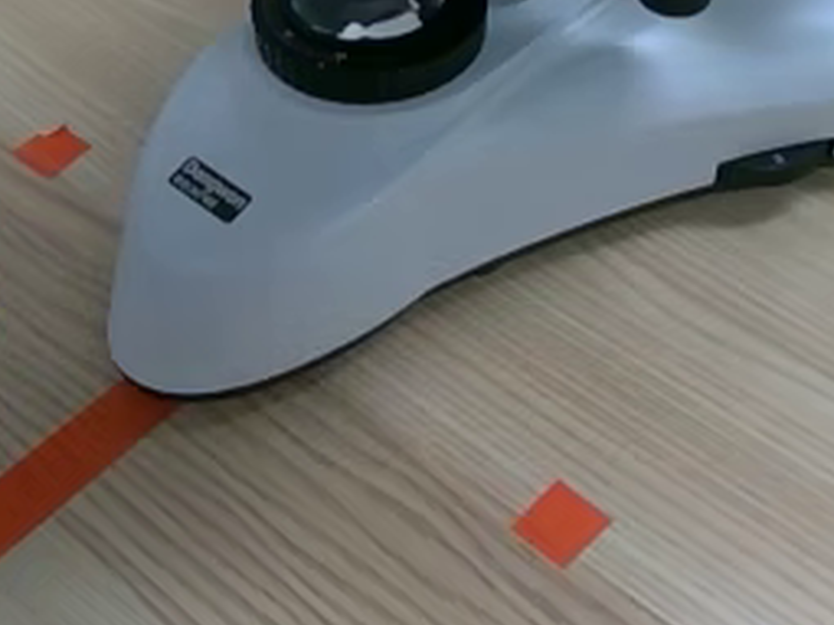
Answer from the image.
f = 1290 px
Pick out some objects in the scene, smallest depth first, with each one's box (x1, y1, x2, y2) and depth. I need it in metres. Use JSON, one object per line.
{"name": "orange tape square", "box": [513, 481, 612, 569], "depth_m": 0.340}
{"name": "orange tape square", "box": [13, 124, 92, 180], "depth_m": 0.424}

